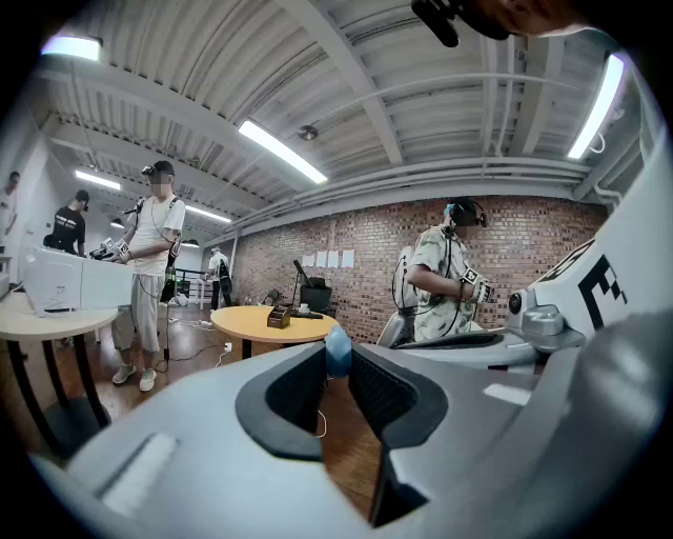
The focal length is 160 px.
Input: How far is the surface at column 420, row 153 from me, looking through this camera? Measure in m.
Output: 1.87 m
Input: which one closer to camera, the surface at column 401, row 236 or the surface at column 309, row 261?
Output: the surface at column 401, row 236
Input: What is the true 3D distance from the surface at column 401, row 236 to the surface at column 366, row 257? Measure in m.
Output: 0.61 m
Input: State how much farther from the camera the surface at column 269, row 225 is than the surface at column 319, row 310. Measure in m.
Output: 1.66 m
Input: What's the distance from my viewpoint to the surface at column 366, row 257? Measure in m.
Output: 2.43 m
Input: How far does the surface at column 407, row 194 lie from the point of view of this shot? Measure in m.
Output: 2.21 m
